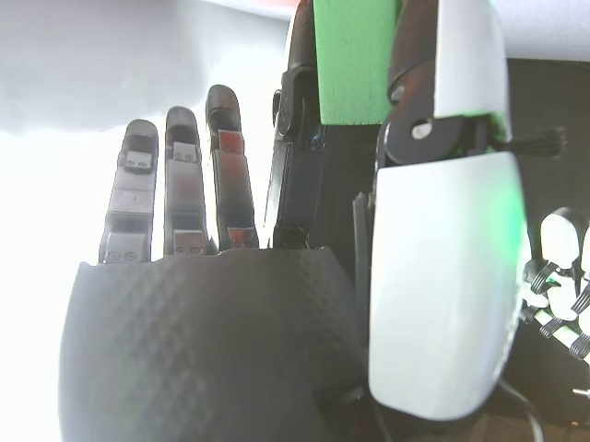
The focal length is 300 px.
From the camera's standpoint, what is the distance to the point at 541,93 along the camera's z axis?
48.5 centimetres

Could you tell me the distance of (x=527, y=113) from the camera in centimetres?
50.1

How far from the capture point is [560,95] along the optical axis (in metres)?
0.475

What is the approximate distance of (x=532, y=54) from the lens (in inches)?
17.45

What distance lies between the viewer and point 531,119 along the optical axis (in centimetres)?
50.1

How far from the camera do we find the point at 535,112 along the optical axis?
1.630 feet

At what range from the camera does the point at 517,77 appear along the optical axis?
1.618ft

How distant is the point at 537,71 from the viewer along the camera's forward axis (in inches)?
18.77
